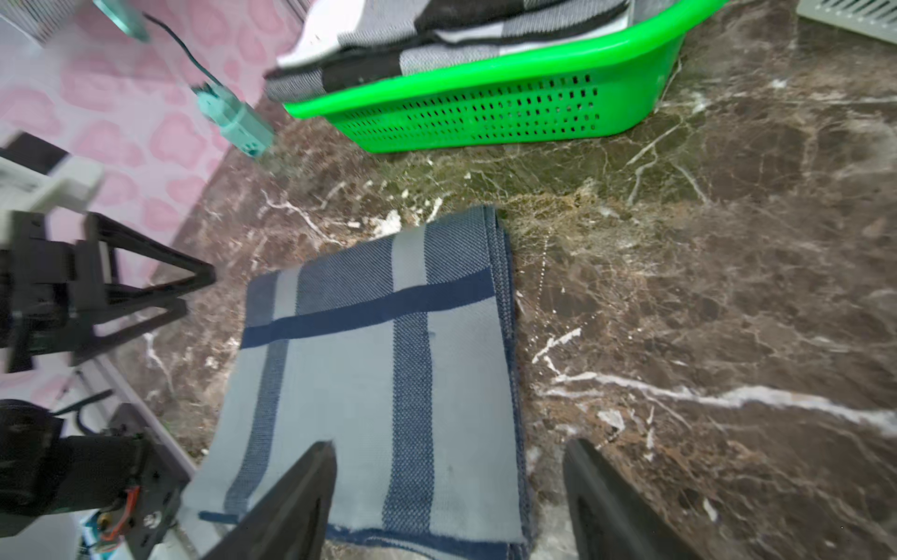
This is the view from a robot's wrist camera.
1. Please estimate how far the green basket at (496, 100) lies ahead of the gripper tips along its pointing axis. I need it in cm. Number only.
20.5
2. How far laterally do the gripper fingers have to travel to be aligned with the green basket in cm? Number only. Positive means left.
-3.7
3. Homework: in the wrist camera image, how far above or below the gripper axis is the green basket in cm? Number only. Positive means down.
-9.6
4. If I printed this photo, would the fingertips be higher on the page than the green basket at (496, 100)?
no
